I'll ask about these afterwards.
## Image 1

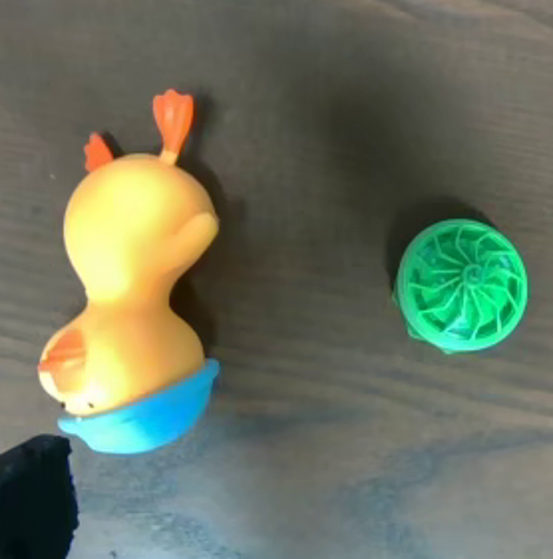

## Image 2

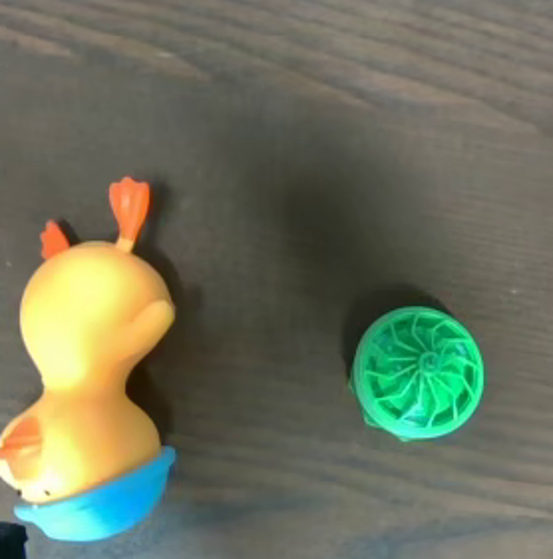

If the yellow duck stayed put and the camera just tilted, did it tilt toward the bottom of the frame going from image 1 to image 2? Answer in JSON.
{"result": "no"}

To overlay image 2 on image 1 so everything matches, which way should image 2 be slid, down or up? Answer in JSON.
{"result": "up"}

